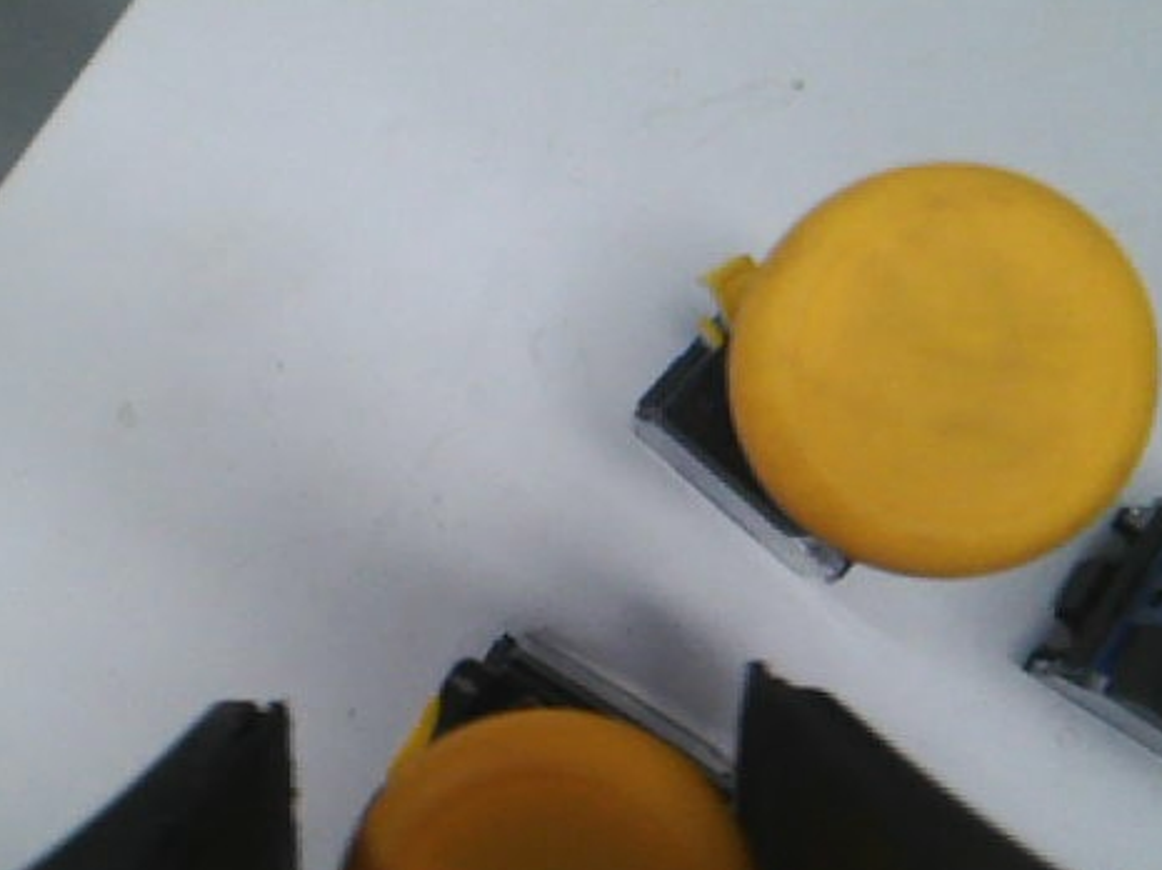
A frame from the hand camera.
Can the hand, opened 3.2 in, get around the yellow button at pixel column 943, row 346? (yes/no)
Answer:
Yes
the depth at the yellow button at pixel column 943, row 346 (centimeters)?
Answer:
10.9
